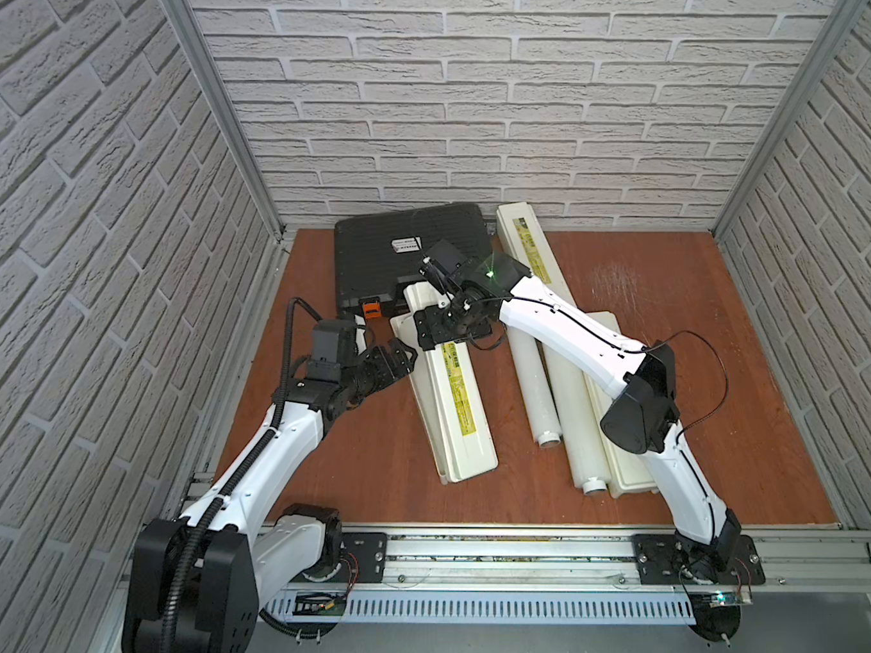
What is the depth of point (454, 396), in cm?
78.4
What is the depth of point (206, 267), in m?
0.953
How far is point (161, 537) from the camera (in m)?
0.408
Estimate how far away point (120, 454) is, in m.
0.728
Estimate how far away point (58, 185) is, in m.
0.602
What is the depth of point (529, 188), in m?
1.184
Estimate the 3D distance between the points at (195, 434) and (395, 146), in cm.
74.2
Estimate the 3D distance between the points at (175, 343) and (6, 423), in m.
0.310
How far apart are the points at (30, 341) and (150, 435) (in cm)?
29.7
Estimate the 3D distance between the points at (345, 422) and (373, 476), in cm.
11.8
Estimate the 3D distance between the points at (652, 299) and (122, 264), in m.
1.041
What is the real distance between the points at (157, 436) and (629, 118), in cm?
111.9
